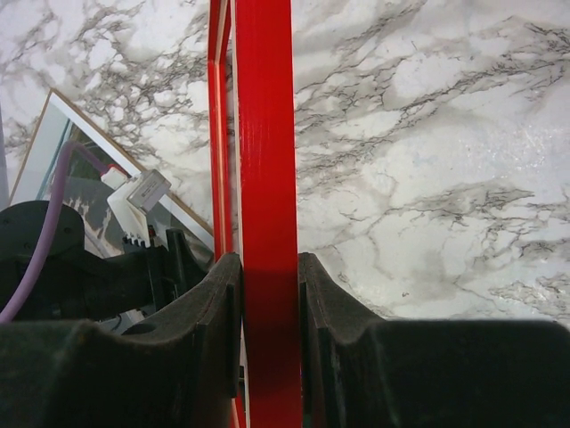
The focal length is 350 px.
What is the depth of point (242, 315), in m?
0.120
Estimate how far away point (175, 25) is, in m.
0.467
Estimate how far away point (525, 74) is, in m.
0.317
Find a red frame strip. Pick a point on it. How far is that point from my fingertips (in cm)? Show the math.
Where the fingertips would meet: pixel (273, 262), depth ≈ 14.9 cm
Red frame strip: pixel (262, 21), depth ≈ 11.3 cm
Forward = object depth - fingertip depth = 11.3 - 14.9 = -3.6 cm
Right of the fingertips ≈ -0.2 cm
Down from the fingertips ≈ -8.3 cm
Total distance = sqrt(forward^2 + right^2 + down^2) = sqrt((-3.6)^2 + (-0.2)^2 + (-8.3)^2) = 9.0 cm
